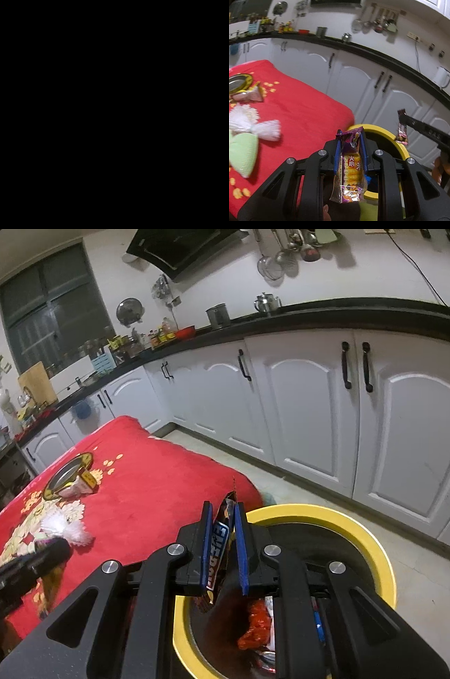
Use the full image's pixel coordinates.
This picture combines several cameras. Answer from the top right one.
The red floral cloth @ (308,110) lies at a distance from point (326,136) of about 9.1 centimeters.
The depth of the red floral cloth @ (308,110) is 27.7 centimeters.
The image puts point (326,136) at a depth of 23.1 centimeters.
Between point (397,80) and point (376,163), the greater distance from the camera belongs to point (397,80).
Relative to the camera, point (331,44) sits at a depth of 68.8 centimeters.
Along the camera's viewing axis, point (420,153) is 68.5 centimeters out.
